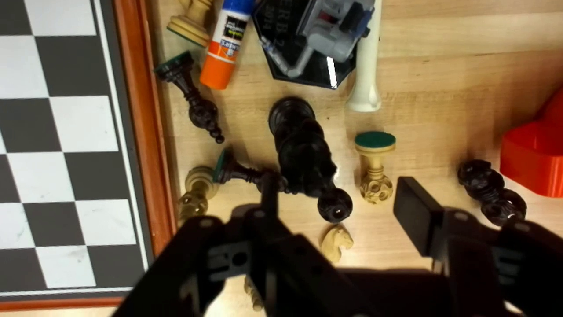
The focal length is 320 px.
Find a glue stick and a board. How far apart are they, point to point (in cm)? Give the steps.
Glue stick: pixel (226, 49), depth: about 21.5 cm
Board: pixel (145, 132), depth: about 23.2 cm
Offset across the image: about 8.2 cm
Depth offset = 23.2 - 21.5 = 1.7 cm
Total distance = sqrt(offset across the image^2 + depth offset^2) = sqrt(8.2^2 + 1.7^2) = 8.4 cm
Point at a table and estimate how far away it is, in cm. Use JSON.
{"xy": [440, 110], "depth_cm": 25.6}
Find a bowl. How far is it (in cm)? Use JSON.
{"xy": [532, 163], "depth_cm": 21.4}
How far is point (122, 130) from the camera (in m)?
0.228
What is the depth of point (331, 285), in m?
0.079
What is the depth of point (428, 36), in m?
0.237
